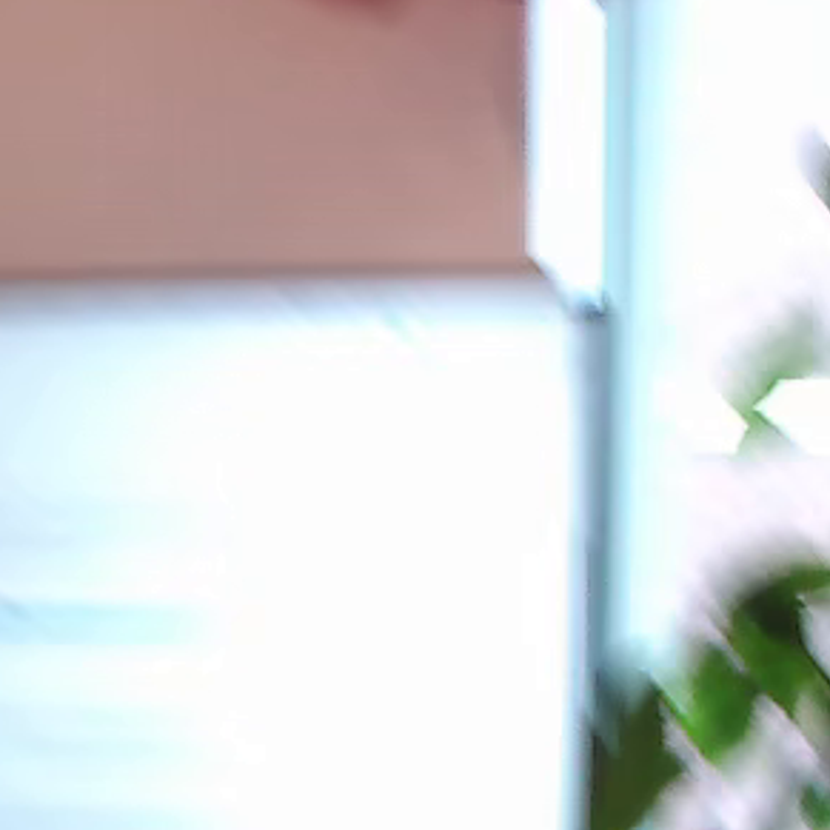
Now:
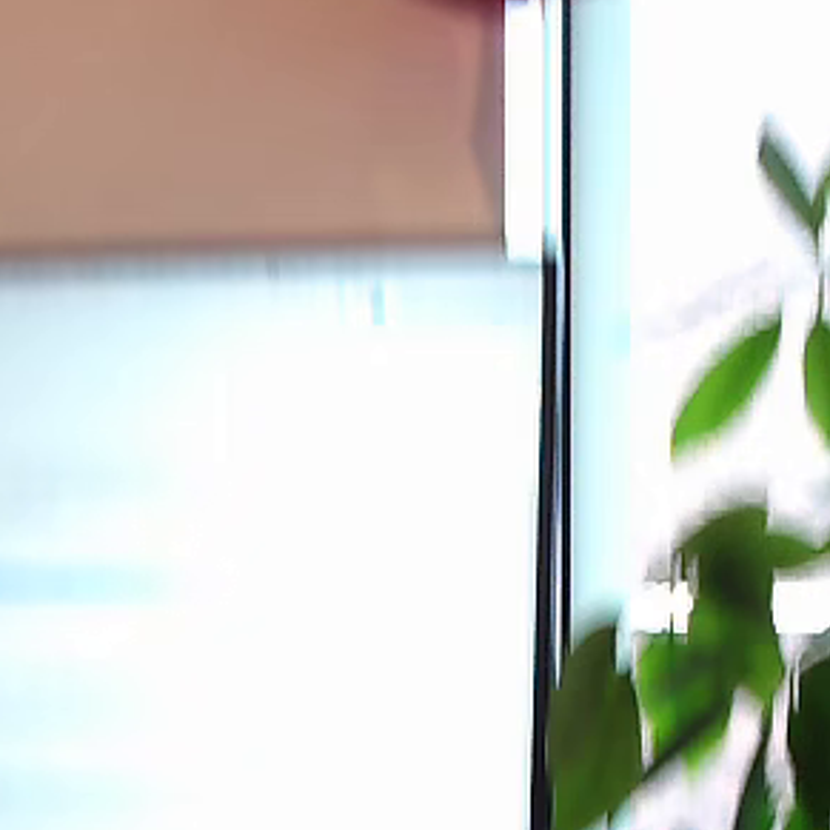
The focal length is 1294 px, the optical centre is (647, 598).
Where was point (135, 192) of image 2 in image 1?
[146, 211]
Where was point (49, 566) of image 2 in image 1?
[80, 607]
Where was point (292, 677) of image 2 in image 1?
[328, 726]
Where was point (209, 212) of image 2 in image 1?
[225, 235]
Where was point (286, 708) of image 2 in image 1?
[323, 757]
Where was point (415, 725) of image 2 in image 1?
[452, 778]
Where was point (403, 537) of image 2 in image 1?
[437, 588]
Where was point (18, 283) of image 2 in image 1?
[30, 309]
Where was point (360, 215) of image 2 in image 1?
[385, 241]
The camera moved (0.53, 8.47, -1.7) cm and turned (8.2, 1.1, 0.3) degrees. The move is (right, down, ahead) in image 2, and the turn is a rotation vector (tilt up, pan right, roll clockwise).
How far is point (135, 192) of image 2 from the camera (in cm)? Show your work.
Same point in image 1: (146, 211)
Lens distortion: small
Corrected for the turn = (146, 211) rotated by (-8.2, -1.1, -0.3) degrees = (132, 406)
Shift in y = 406 - 192 = 214 px
Pixels from centre = 406 - 598 = -192 px
Depth = (focal length × move down - pixels from centre × move ahead) / shift = (1294 × 8.47 - (-192) × (-1.7)) / 214 = (10960.18 - 326.4) / 214 = 10633.78 / 214 = 49.7 cm
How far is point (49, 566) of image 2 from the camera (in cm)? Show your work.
Same point in image 1: (80, 607)
Lens distortion: small
Corrected for the turn = (80, 607) rotated by (-8.2, -1.1, -0.3) degrees = (44, 798)
Shift in y = 798 - 566 = 232 px
Pixels from centre = 798 - 598 = 200 px
Depth = (focal length × move down - pixels from centre × move ahead) / shift = (1294 × 8.47 - 200 × (-1.7)) / 232 = (10960.18 - (-340)) / 232 = 11300.18 / 232 = 48.7 cm
